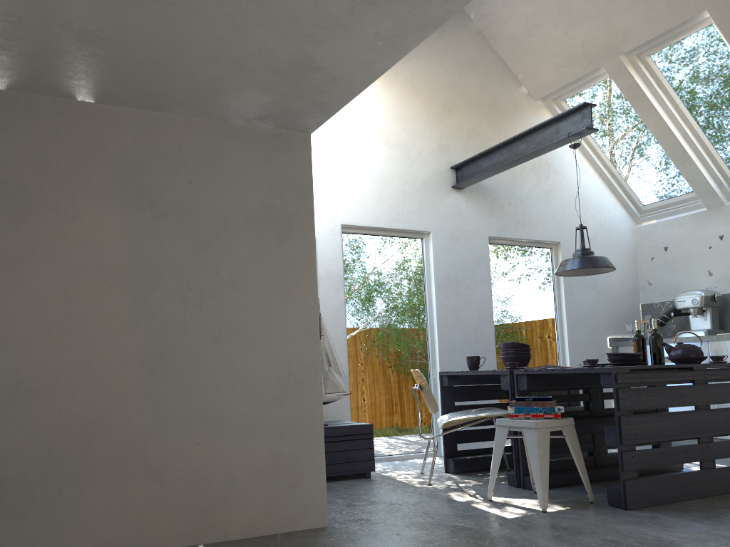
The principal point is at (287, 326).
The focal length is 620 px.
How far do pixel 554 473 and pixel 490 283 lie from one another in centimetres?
244

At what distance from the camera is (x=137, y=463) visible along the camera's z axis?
2918mm

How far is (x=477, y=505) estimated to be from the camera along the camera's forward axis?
145 inches

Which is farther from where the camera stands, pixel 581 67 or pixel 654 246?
pixel 654 246

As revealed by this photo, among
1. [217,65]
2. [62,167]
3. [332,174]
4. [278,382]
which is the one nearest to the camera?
[217,65]

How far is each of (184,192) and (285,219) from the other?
0.56 m

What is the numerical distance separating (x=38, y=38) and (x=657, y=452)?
12.3 feet

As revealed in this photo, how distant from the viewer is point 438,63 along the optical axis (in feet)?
20.2

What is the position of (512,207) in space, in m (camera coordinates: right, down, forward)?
(2.32, -1.22, 6.40)

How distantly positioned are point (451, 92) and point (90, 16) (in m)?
4.74

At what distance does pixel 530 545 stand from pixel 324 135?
391cm

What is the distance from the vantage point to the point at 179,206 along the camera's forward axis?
10.2ft

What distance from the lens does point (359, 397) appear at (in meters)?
5.59

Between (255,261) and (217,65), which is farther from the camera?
(255,261)

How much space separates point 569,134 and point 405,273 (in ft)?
5.97

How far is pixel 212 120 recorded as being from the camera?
10.6 ft

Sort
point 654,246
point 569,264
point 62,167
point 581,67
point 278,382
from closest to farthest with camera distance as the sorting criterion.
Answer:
1. point 62,167
2. point 278,382
3. point 569,264
4. point 581,67
5. point 654,246

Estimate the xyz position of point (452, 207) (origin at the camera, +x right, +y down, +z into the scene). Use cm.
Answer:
(162, -116, 608)

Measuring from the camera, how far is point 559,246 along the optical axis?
664cm

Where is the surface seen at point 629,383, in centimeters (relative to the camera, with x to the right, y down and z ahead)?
(194, 32, 355)

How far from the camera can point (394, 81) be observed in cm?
593

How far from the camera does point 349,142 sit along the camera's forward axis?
567 cm
